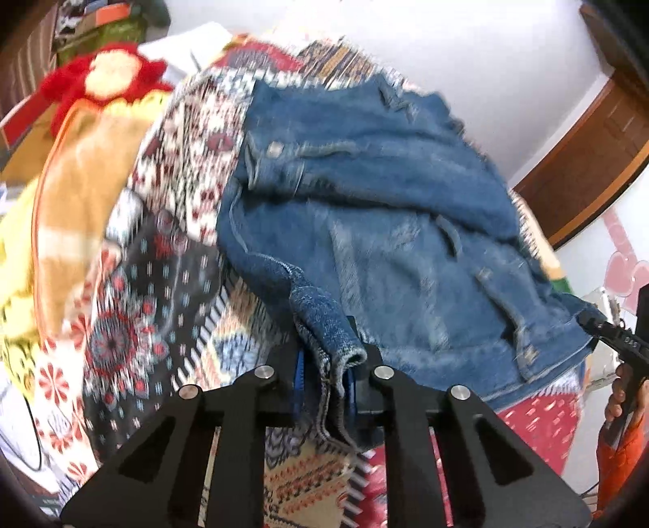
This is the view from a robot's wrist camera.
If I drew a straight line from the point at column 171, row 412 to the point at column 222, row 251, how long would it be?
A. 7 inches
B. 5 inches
A
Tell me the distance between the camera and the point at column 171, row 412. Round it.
2 inches
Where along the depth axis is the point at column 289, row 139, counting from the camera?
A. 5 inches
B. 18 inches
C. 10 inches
C
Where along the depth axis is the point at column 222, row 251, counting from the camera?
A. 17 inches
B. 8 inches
B
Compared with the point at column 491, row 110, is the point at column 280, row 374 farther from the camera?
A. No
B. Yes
A
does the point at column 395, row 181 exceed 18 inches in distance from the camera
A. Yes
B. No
B
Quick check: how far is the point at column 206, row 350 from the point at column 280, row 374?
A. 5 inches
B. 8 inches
A
